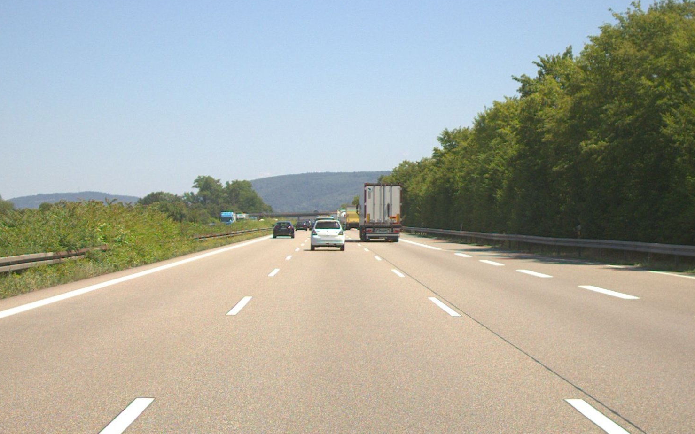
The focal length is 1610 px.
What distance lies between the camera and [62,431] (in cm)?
1143

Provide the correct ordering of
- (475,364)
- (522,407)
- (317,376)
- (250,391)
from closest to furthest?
1. (522,407)
2. (250,391)
3. (317,376)
4. (475,364)

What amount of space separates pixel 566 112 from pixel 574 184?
4991mm

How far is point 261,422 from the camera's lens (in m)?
12.1

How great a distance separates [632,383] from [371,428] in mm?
4214

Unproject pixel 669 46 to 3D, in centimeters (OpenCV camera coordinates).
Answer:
(1166, -615, 5838)

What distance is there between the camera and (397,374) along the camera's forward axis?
1599cm

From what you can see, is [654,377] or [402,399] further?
[654,377]

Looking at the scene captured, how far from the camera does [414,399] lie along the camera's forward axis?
13758 millimetres

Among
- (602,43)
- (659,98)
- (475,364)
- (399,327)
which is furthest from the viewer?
(602,43)

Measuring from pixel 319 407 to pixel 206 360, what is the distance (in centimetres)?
448

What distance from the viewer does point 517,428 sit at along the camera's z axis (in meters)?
11.9

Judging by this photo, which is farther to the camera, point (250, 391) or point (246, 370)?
point (246, 370)

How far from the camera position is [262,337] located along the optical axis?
818 inches

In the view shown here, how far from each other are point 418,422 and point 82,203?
38117mm

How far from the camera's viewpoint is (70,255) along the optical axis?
39.8 metres

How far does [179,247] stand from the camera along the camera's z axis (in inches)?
2388

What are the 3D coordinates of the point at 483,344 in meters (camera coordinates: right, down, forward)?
(1.68, 1.57, 19.78)

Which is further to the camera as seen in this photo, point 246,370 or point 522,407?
point 246,370

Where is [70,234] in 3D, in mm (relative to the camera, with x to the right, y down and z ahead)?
(-6877, 438, 39926)

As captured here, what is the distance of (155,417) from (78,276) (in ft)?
84.8

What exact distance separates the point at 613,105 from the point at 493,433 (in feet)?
178

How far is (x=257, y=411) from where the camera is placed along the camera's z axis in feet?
42.2
